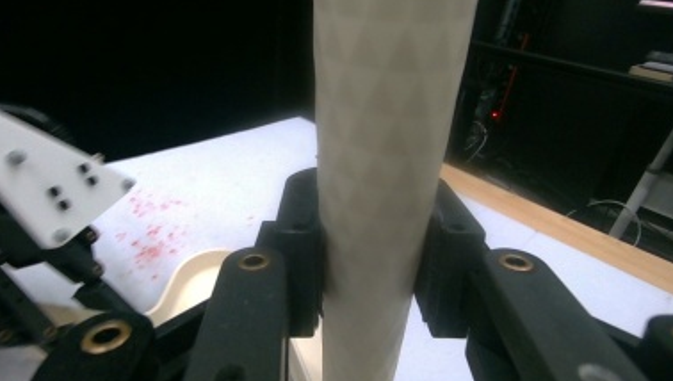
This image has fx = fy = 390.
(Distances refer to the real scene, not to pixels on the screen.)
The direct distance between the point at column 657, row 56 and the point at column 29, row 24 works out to 1578 mm.
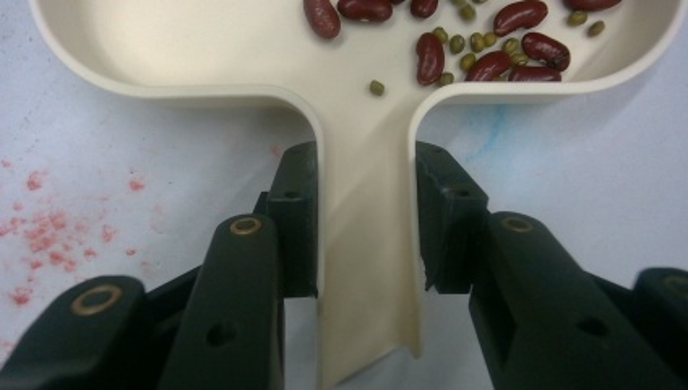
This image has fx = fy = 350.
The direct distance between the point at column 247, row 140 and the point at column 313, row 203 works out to 44 mm.
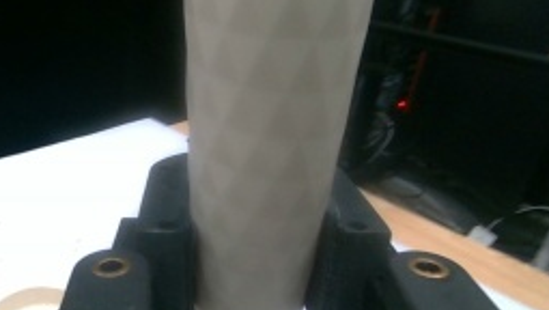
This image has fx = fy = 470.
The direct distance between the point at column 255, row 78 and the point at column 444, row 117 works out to 1967 mm.
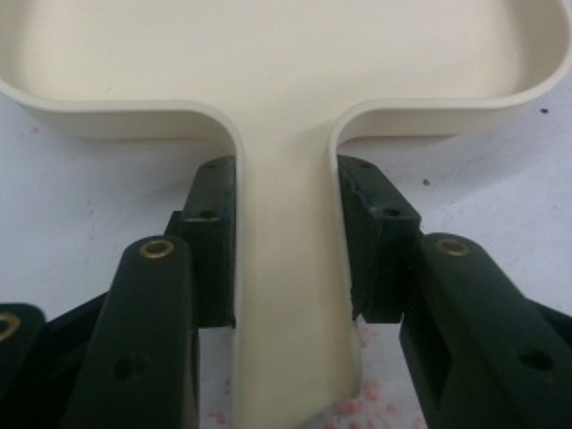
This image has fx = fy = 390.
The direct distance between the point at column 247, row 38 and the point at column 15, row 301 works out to 115 mm.
